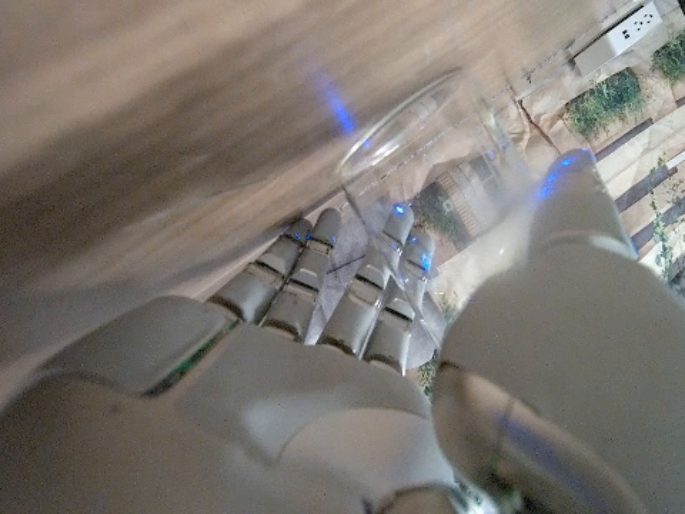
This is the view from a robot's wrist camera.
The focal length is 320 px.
Weighing the surface at [183, 269] against the surface at [56, 303] for camera distance, the nearer is the surface at [56, 303].
Between the surface at [249, 153] and the surface at [366, 117], the object deeper in the scene is the surface at [366, 117].
Relative to the camera, the surface at [6, 371] sits at a depth of nine centimetres.
Going straight from the surface at [183, 269] to the surface at [249, 153] covers seven centimetres.
From the viewpoint of this photo, the surface at [176, 164] is five centimetres away.
